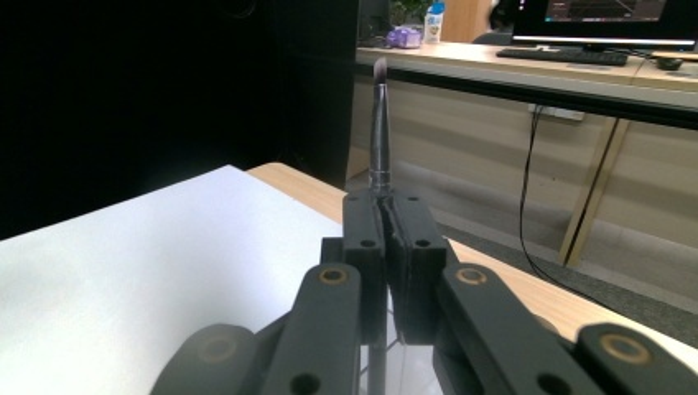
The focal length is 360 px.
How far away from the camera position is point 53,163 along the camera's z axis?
919 mm

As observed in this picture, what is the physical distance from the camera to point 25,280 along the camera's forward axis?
39.2cm

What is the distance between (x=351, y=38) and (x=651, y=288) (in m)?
1.413

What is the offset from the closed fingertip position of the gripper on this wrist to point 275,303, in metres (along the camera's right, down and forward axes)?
(-0.082, 0.099, 0.249)

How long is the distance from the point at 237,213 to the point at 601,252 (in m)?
1.414

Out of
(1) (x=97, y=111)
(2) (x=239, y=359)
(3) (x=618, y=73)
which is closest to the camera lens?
(2) (x=239, y=359)

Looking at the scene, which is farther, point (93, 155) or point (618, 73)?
point (618, 73)

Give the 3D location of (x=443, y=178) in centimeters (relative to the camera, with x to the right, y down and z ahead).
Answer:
(48.1, -9.7, 178.7)

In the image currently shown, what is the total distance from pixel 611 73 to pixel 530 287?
99.8cm

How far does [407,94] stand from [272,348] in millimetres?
1583

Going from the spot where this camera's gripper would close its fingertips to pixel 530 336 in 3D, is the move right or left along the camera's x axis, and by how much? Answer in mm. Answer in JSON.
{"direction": "right", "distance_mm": 19}

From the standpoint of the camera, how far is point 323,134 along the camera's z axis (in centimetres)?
145.3

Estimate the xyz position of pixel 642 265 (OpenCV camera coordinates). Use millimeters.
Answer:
(1057, 243, 1268)

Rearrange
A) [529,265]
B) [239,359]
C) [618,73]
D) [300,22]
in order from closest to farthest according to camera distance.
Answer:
1. [239,359]
2. [618,73]
3. [300,22]
4. [529,265]

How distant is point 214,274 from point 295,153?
1199 millimetres

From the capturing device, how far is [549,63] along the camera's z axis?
1.217m

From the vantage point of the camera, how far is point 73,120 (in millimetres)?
928

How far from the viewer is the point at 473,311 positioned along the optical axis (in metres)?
0.060

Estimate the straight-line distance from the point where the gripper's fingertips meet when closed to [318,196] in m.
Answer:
0.490

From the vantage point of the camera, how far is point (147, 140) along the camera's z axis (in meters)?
1.089

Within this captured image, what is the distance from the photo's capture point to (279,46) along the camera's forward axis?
4.542 feet

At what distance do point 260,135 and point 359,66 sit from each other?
0.482m

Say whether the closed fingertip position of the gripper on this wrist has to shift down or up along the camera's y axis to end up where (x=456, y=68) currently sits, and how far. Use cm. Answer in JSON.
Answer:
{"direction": "up", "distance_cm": 40.2}

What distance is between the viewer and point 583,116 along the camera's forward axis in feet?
3.794

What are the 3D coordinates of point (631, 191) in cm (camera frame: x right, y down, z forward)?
(92.9, -2.1, 115.9)

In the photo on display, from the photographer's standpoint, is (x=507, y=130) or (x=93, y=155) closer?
(x=93, y=155)

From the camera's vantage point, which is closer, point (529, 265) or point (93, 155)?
point (93, 155)
